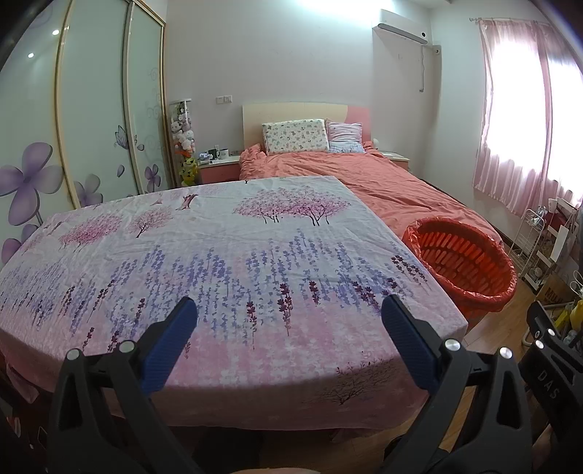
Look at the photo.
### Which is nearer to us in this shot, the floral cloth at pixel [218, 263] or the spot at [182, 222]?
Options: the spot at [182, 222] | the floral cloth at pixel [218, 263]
the floral cloth at pixel [218, 263]

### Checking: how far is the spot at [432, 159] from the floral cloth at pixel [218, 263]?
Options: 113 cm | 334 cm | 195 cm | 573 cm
334 cm

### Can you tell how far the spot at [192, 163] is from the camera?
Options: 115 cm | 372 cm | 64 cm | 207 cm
207 cm

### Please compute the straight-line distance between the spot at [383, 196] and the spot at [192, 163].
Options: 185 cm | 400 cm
185 cm

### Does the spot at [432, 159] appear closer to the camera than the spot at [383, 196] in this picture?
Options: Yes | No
No

